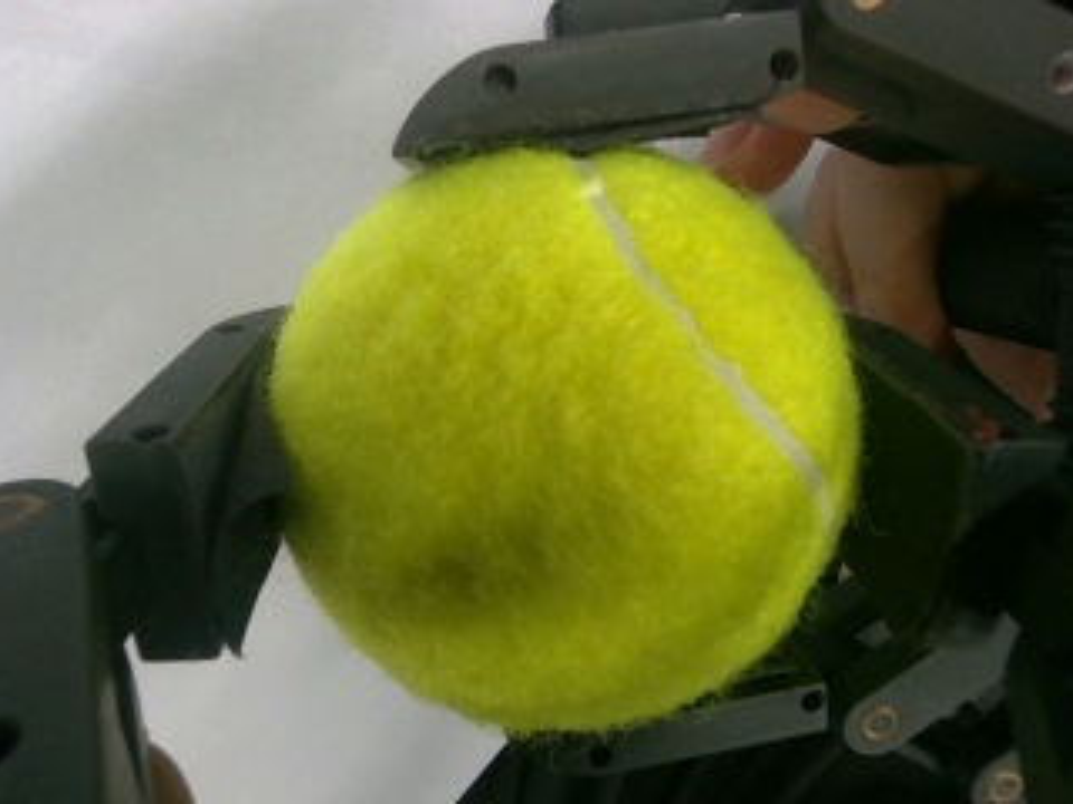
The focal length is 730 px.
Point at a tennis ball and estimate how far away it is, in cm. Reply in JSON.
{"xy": [565, 403], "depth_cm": 5.7}
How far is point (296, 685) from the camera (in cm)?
17.2
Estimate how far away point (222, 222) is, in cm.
14.2
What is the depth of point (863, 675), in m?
0.104
